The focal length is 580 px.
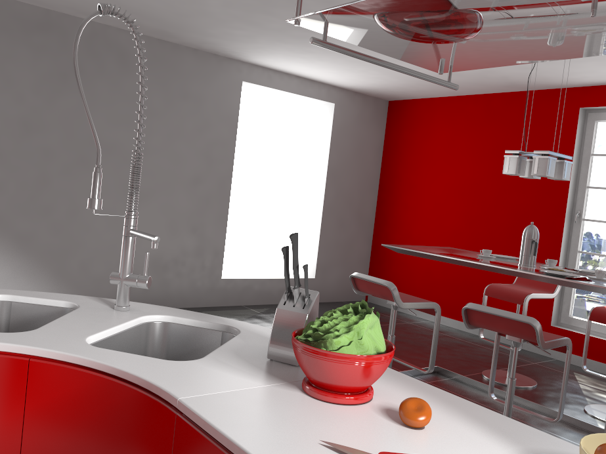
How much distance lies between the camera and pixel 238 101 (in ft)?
19.9

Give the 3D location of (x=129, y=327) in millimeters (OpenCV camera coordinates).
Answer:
(-507, 294, 1702)

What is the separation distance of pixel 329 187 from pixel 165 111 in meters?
2.26

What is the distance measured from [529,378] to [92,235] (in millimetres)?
3972

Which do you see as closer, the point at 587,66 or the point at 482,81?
the point at 587,66

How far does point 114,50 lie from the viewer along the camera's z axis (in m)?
5.22

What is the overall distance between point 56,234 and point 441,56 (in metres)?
4.62

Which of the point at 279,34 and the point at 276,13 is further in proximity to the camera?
the point at 279,34

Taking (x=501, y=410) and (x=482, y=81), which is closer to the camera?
(x=501, y=410)

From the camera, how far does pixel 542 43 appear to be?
3.44 ft

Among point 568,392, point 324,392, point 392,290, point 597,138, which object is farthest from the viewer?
point 597,138

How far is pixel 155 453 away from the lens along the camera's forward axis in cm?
120

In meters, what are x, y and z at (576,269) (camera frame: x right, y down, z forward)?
(1.76, 0.28, 3.76)

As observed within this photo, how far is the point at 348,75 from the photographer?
20.3ft

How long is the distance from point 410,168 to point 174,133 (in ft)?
9.68

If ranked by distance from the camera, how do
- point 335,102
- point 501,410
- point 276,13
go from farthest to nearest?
point 335,102 → point 276,13 → point 501,410

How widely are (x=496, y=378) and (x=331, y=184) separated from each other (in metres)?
3.16

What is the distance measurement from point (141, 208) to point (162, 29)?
166cm

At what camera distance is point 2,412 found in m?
1.38

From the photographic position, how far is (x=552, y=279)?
325 cm

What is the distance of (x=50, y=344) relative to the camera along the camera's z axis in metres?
1.40

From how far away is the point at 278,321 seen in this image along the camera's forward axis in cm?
148

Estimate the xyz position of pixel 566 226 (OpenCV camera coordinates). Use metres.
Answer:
(2.54, -0.01, 5.62)
